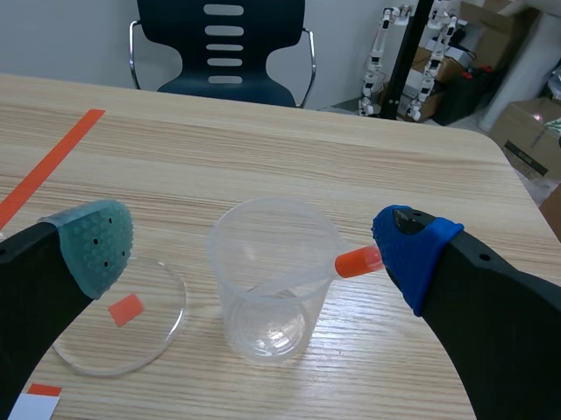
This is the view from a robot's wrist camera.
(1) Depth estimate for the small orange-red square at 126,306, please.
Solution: 258 mm.
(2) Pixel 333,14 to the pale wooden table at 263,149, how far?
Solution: 1304 mm.
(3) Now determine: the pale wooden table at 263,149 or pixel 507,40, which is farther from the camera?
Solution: Pixel 507,40.
